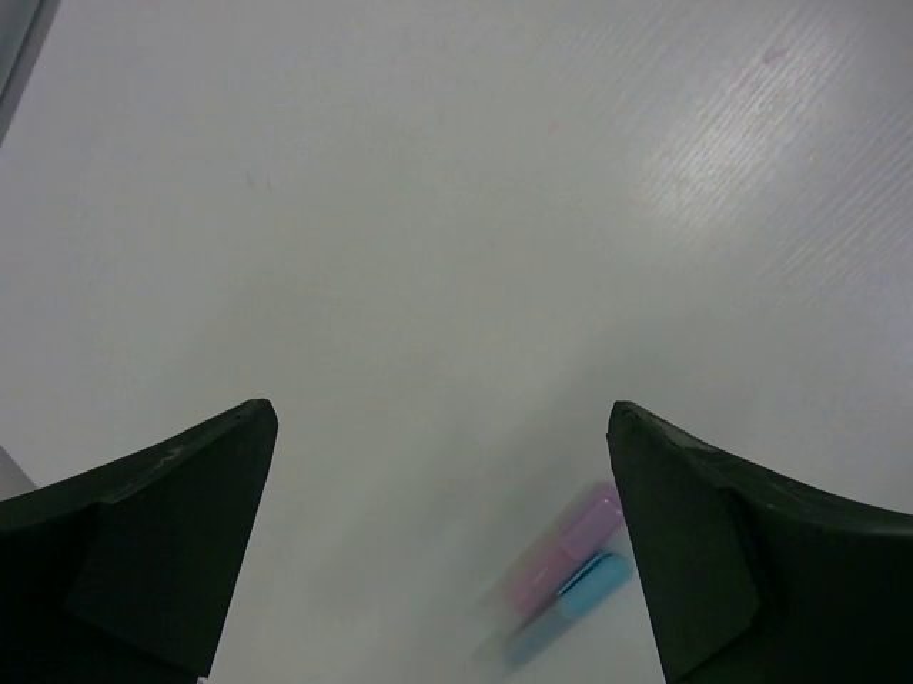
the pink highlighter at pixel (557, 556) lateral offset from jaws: 6.4 centimetres to the right
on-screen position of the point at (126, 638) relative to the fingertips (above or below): below
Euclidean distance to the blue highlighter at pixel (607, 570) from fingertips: 21.4 centimetres
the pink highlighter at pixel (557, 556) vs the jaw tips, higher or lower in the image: lower
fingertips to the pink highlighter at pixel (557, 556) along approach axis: 3.2 centimetres
